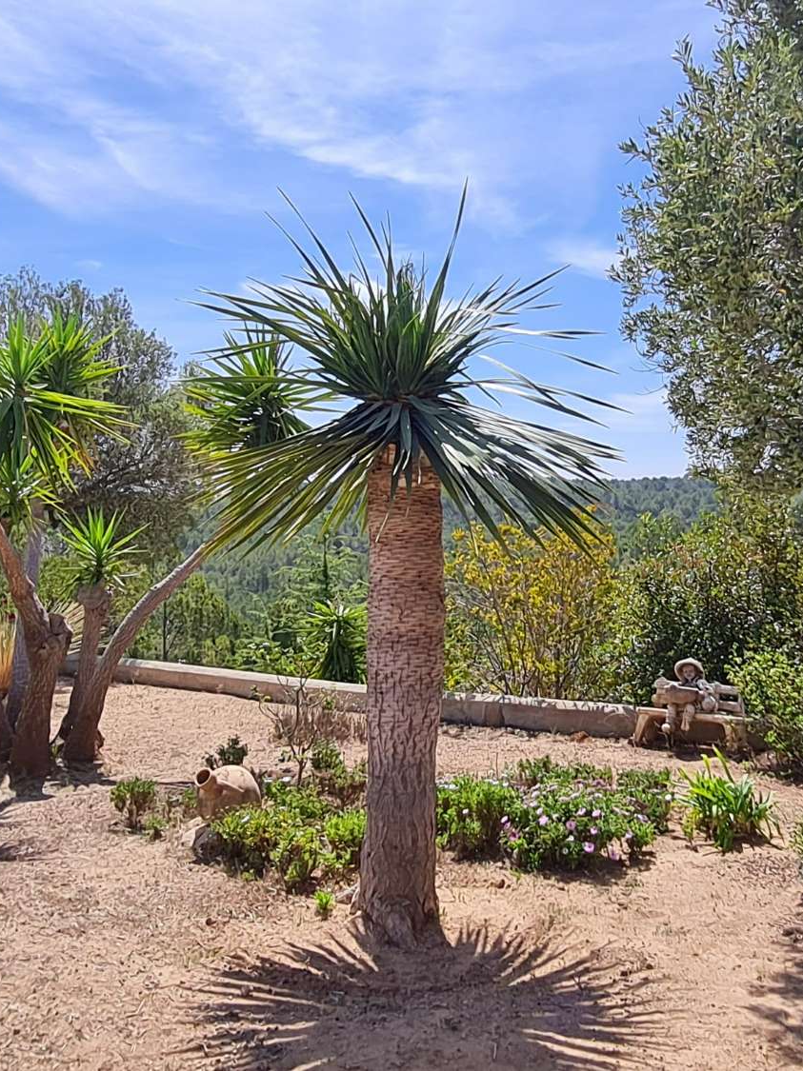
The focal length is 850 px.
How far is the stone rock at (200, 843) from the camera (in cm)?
511.3
